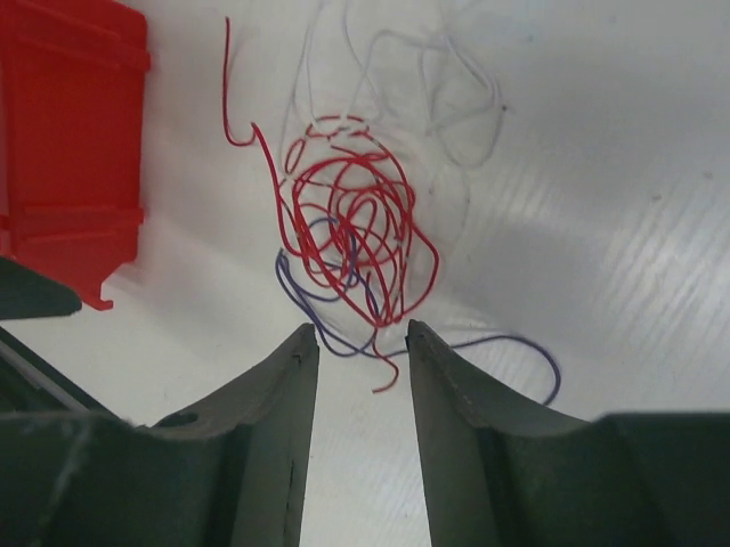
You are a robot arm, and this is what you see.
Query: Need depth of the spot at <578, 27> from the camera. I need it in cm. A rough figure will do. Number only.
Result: 16
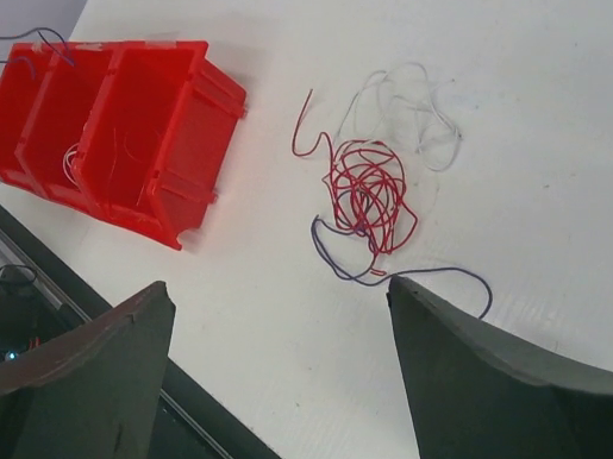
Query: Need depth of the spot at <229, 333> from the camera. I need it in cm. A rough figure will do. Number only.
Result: 40
